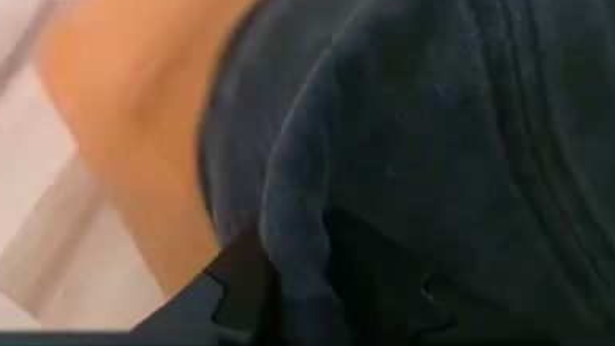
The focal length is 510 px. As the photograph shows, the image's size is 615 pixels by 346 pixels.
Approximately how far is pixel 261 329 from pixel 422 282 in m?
0.024

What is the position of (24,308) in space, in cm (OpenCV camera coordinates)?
(-13.0, 6.3, 22.6)

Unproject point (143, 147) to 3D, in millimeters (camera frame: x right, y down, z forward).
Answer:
(-77, -12, 232)

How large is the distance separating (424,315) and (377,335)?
0.042 ft

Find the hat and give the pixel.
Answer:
[541,94]

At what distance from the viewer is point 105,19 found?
0.235 metres

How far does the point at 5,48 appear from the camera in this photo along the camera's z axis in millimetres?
232

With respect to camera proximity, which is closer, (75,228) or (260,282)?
(260,282)

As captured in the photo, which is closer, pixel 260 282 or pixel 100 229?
pixel 260 282

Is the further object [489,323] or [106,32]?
[106,32]

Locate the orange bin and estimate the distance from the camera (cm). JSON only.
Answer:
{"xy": [146, 94], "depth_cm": 23.3}

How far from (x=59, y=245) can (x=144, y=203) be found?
0.146 feet

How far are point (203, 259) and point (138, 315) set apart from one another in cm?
3.8

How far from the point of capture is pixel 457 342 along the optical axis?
0.054m

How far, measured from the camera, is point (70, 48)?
0.766ft

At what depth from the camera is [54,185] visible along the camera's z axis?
23.0 centimetres

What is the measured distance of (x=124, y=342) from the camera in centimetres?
3.6

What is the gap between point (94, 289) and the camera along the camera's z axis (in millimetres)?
228

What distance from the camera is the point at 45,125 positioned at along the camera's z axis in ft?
0.758
